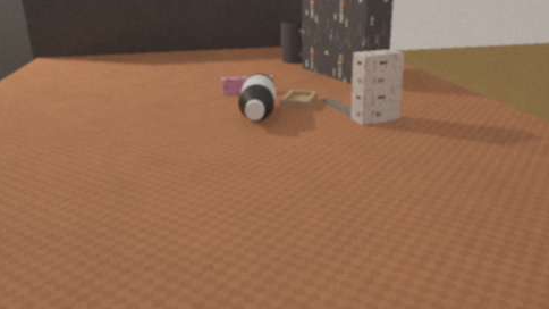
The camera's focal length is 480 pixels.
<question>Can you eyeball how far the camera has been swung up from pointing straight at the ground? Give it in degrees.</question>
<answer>roughly 69°</answer>
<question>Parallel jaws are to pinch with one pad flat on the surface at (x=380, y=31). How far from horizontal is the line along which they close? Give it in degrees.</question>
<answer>roughly 0°</answer>
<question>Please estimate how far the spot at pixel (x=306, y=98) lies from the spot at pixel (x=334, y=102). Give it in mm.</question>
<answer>roughly 55 mm</answer>
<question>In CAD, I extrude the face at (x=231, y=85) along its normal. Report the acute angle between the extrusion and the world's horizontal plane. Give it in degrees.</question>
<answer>roughly 1°</answer>
